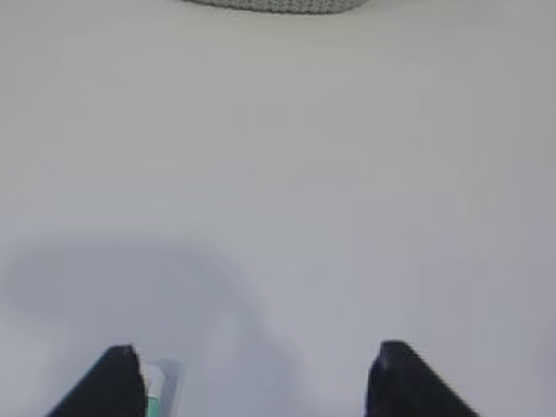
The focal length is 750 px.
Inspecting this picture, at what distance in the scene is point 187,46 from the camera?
368mm

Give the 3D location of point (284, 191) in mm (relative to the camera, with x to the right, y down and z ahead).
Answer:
(3, -7, 330)

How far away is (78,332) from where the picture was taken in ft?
0.973

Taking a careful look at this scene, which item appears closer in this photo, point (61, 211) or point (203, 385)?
point (203, 385)

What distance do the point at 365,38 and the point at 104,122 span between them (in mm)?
135

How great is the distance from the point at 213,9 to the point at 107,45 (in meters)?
0.056

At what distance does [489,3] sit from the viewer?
1.266 feet

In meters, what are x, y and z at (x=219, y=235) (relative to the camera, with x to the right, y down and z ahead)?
(-0.025, 0.012, 0.319)

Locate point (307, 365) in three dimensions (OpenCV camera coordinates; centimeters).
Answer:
(1.2, 6.2, 29.4)

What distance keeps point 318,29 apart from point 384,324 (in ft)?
0.511

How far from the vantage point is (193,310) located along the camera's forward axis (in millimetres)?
302

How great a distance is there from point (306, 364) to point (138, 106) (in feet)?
0.474

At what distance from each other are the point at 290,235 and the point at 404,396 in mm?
223

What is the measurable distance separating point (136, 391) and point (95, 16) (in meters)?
0.305

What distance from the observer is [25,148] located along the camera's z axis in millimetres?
336

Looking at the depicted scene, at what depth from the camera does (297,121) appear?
34.8cm

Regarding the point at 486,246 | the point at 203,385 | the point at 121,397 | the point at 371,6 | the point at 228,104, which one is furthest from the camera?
the point at 371,6

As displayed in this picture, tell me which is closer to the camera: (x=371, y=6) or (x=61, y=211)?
(x=61, y=211)

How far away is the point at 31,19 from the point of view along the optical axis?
0.373 m

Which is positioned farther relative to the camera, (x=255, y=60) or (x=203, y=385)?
(x=255, y=60)

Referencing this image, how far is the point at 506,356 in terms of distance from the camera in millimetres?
299

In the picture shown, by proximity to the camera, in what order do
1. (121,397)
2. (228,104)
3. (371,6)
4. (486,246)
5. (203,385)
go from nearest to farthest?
(121,397), (203,385), (486,246), (228,104), (371,6)

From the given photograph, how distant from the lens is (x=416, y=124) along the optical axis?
1.148 feet
